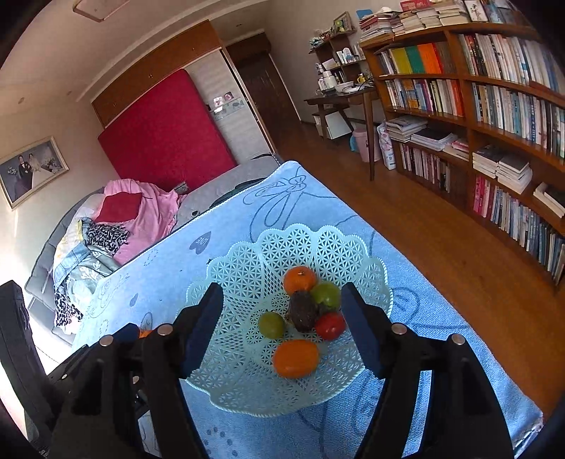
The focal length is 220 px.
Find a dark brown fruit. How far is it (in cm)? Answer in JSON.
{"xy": [303, 309], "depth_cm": 19.1}
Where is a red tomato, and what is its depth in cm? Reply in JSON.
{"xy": [330, 326], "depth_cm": 18.0}
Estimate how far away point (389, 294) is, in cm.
14.8
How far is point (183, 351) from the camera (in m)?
0.067
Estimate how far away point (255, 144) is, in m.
3.239
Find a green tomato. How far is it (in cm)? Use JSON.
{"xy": [271, 322], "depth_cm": 20.0}
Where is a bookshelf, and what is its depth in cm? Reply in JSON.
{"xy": [463, 200], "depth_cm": 101.5}
